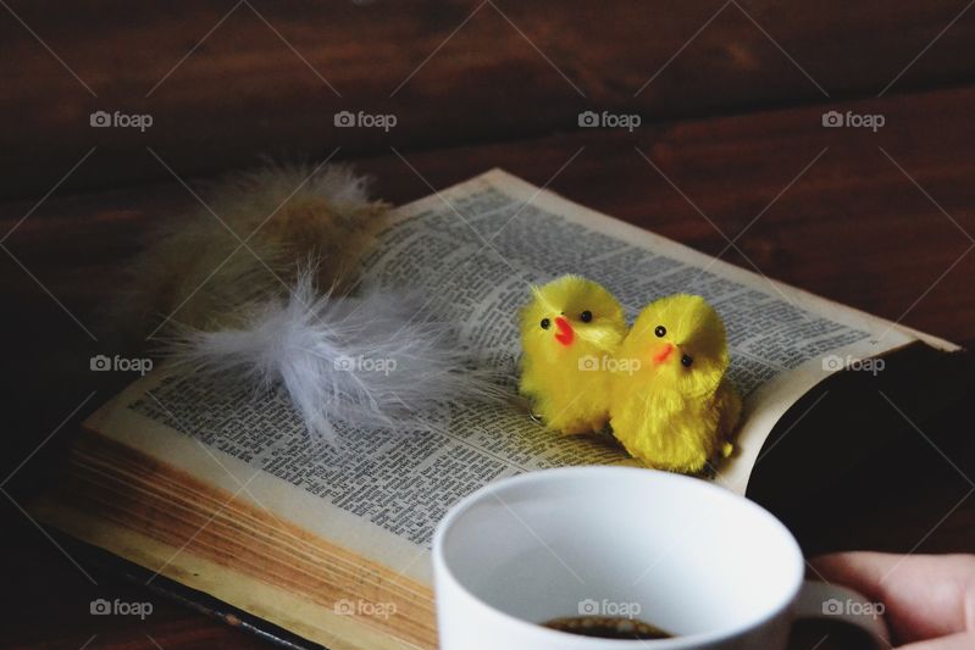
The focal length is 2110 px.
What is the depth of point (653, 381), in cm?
58.9
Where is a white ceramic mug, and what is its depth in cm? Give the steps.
Position in the image: (641, 579)
Opposite edges: (436, 535), (882, 638)
Span in pixels = √((882 − 436)² + (638 − 535)²) = 458 px
True span ≈ 10.2 cm
Distance from the camera = focal length × true span / span in pixels = 2110 × 10.2 / 458 = 47.0 cm
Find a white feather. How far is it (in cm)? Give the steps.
Position in the image: (342, 357)
Opposite edges: (176, 335), (510, 394)
Span in pixels = √((510 − 176)² + (394 − 335)²) = 339 px
True span ≈ 9.9 cm
Distance from the camera = focal length × true span / span in pixels = 2110 × 9.9 / 339 = 61.6 cm
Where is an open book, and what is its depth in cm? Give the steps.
Position in the image: (378, 485)
Opposite edges: (107, 551), (935, 339)
Span in pixels = √((935 − 107)² + (551 − 339)²) = 855 px
True span ≈ 24.0 cm
Distance from the camera = focal length × true span / span in pixels = 2110 × 24.0 / 855 = 59.2 cm
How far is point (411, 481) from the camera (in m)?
0.58
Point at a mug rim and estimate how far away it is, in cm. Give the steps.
Position in the image: (621, 476)
Opposite edges: (431, 545), (801, 575)
Span in pixels = √((801 − 431)² + (575 − 545)²) = 371 px
True span ≈ 8.0 cm
Distance from the camera = focal length × true span / span in pixels = 2110 × 8.0 / 371 = 45.5 cm
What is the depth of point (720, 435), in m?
0.59
